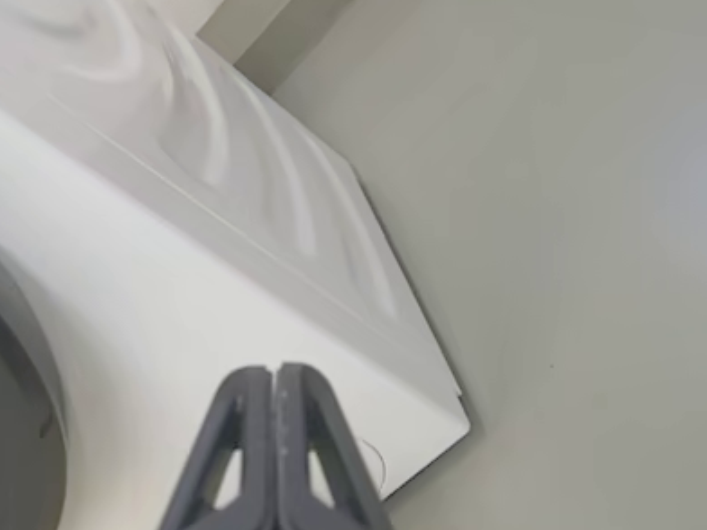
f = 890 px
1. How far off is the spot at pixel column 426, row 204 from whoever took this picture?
Approx. 79 centimetres
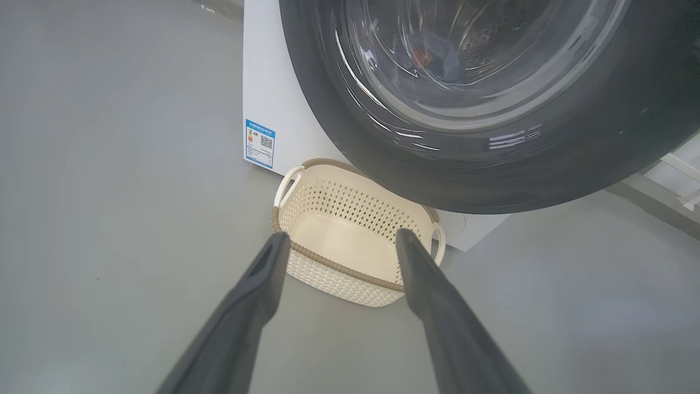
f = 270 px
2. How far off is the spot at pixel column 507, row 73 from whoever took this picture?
Approx. 36 centimetres
